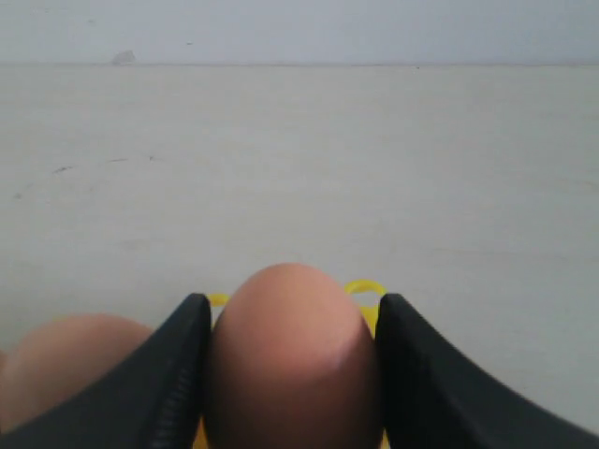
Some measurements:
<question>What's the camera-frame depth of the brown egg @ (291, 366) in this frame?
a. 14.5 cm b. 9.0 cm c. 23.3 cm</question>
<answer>b.</answer>
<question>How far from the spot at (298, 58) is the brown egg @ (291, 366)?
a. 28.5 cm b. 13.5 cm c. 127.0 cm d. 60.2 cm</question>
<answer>a.</answer>
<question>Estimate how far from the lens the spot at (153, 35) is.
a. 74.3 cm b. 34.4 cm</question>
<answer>b.</answer>
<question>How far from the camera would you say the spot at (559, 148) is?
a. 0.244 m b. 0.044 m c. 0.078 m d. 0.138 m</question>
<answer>a.</answer>
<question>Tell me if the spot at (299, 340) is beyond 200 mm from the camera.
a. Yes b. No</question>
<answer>b.</answer>
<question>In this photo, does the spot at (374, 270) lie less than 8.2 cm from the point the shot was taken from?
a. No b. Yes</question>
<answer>a.</answer>
